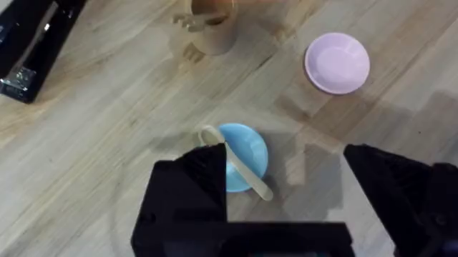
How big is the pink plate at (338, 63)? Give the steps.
Physical size ≈ 7.9 cm
Edges: (305, 63), (369, 63)
Size in pixels = 369 - 305 = 64 px
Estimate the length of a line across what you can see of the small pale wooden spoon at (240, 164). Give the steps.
Physical size ≈ 10.6 cm
Edges: (201, 129), (273, 194)
Size in pixels = sqrt((273 - 201)^2 + (194 - 129)^2) = 97 px
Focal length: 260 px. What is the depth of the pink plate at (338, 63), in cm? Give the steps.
Depth = focal length * physical size / size in pixels = 260 * 7.9 / 64 = 32.1 cm
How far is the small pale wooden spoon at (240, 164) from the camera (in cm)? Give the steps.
Depth = focal length * physical size / size in pixels = 260 * 10.6 / 97 = 28.4 cm
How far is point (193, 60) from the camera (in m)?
0.325
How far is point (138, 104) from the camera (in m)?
0.313
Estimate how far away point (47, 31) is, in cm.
30.9
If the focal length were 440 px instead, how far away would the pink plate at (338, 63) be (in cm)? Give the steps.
Depth = focal length * physical size / size in pixels = 440 * 7.9 / 64 = 54.3 cm
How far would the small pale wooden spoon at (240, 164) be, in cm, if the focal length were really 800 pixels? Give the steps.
Depth = focal length * physical size / size in pixels = 800 * 10.6 / 97 = 87.4 cm
